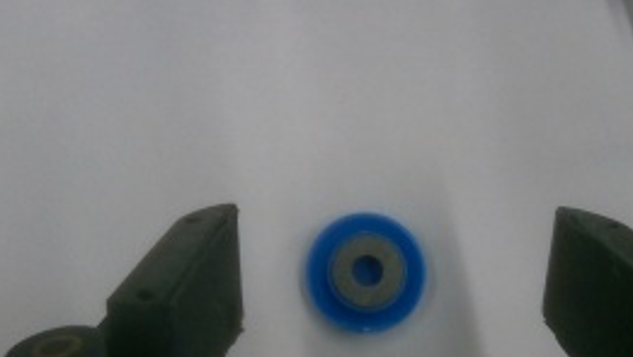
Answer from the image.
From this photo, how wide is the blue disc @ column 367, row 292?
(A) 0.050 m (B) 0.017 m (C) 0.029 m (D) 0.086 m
C
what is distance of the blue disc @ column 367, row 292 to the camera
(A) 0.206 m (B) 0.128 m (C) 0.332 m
B
